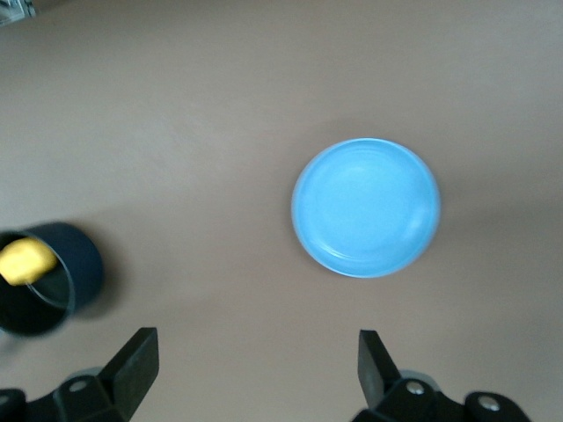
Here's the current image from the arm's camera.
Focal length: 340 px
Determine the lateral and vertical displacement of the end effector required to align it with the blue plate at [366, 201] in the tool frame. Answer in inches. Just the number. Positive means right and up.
+5.3, +1.4
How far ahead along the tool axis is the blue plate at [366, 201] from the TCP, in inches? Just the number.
13.2
